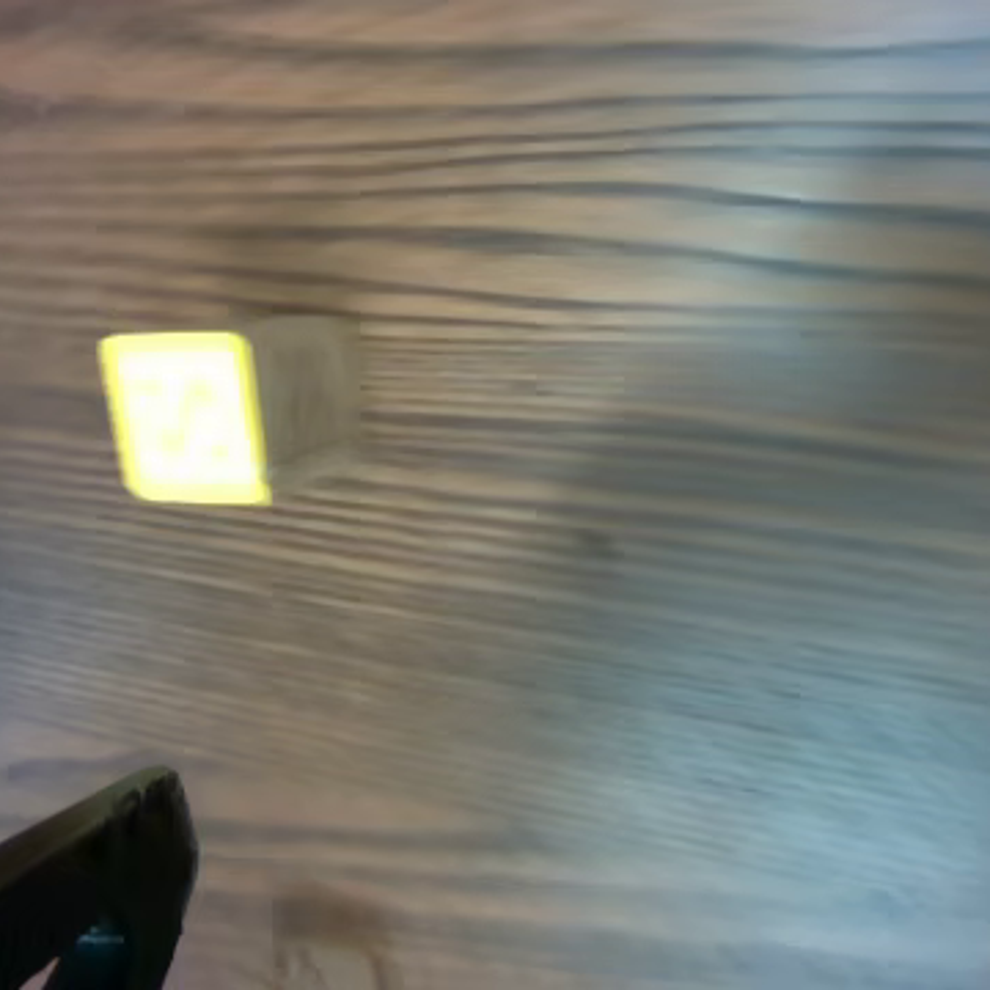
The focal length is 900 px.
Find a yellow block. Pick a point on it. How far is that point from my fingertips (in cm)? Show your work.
Where the fingertips would meet: pixel (614, 819), depth ≈ 9.5 cm
Yellow block: pixel (180, 375), depth ≈ 15.0 cm
Ahead = object depth − fingertip depth = 15.0 − 9.5 = 5.5 cm
Right of the fingertips ≈ -7.3 cm
Down from the fingertips ≈ -5.4 cm
Straight-line distance = √(ahead² + right² + down²) = √(5.5² + (-7.3)² + (-5.4)²) = 10.6 cm
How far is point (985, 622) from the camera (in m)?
0.15
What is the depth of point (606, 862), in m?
0.19
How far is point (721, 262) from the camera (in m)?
0.15
